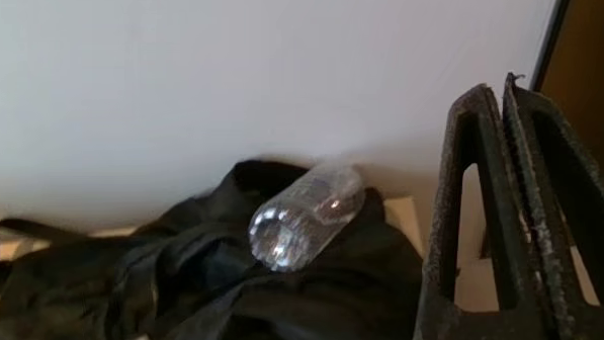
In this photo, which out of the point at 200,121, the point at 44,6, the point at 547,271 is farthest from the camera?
the point at 200,121

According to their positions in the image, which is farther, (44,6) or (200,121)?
(200,121)

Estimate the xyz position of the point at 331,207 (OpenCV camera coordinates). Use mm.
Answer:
(32, 38, 669)

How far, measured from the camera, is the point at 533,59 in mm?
664

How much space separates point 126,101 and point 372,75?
9.74 inches

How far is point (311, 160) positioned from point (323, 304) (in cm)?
20.1

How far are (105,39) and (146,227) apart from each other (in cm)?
28.0

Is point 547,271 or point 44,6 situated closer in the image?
point 547,271

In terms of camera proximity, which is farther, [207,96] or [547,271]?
[207,96]

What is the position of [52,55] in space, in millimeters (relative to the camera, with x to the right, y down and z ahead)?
(-222, -105, 628)

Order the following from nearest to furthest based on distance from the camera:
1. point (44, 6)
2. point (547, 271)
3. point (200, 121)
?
1. point (547, 271)
2. point (44, 6)
3. point (200, 121)

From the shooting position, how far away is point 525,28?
0.626 meters

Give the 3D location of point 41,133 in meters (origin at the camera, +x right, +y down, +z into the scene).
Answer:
(-0.261, -0.039, 0.717)

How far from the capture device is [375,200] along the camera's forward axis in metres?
0.768

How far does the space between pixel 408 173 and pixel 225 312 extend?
307mm

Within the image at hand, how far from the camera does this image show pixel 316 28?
2.016 ft

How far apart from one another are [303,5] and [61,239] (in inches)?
17.27

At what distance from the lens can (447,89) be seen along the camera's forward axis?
0.697 m

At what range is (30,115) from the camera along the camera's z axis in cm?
69.5

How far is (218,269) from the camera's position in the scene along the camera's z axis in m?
0.712

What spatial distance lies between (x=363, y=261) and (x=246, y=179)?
17.5 cm

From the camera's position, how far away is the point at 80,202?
0.829m

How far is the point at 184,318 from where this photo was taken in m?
0.696
